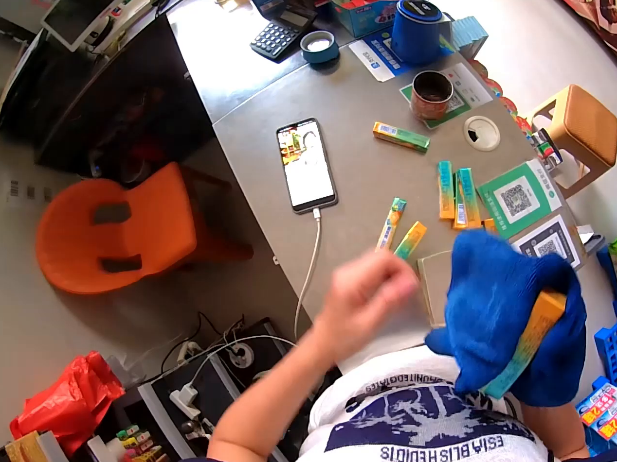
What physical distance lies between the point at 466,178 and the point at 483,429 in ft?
1.136

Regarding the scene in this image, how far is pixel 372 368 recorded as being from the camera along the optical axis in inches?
14.96

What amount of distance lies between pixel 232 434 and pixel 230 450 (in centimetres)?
2.4

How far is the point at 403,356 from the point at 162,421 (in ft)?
1.707

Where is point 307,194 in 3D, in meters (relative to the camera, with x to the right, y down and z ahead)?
(-0.001, -0.058, 0.476)

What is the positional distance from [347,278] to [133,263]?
0.934 metres

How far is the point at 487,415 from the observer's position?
17.5 centimetres

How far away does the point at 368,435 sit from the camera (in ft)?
0.607

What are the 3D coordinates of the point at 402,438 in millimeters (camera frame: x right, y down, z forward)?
(67, 153, 176)

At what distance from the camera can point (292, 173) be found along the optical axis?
48.8 cm

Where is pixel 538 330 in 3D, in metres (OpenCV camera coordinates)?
(0.138, 0.056, 0.134)

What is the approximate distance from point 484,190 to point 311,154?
28.7 centimetres

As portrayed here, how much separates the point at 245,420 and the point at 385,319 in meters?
0.191

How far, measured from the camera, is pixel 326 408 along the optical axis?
365mm

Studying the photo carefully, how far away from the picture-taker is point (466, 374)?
0.164 meters

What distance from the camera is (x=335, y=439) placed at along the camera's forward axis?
195mm

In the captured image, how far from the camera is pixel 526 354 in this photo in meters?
0.142

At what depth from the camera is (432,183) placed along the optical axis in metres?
0.456
